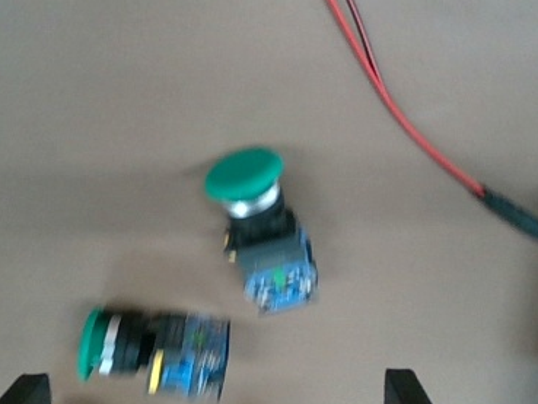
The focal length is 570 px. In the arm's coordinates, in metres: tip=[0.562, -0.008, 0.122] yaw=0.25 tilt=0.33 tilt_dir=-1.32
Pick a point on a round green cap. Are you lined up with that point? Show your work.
Round green cap: pixel (244, 174)
Where the gripper would land: (233, 210)
Error right in the image ≈ 0.006 m
Error up in the image ≈ 0.015 m
Image right, in the arm's axes = (cos(yaw), sin(yaw)) = (cos(0.25), sin(0.25)) = (0.969, 0.247)
Image up, in the arm's axes = (-sin(yaw), cos(yaw)) = (-0.247, 0.969)
Move = error right × image right + error up × image up = 0.006 × (0.969, 0.247) + 0.015 × (-0.247, 0.969) = (0.002, 0.016) m
Goal = tip + move = (0.562, -0.008) + (0.002, 0.016) = (0.564, 0.008) m
Distance to move = √(0.002² + 0.016²) = 0.016 m
Lined up (within 0.02 m)? 0.016 < 0.02, so yes
